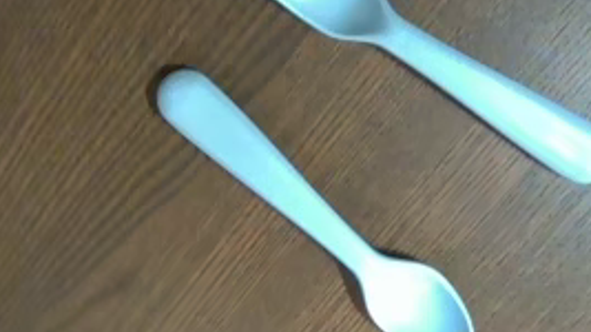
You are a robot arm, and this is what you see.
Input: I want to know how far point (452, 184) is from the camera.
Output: Roughly 28.2cm from the viewpoint.
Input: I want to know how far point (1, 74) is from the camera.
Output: Roughly 26.8cm from the viewpoint.
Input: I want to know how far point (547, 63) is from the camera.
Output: Roughly 27.0cm from the viewpoint.
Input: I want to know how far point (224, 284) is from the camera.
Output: Roughly 29.3cm from the viewpoint.
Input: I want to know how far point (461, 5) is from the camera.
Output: Roughly 26.4cm from the viewpoint.
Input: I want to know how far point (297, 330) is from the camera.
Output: Roughly 29.9cm from the viewpoint.
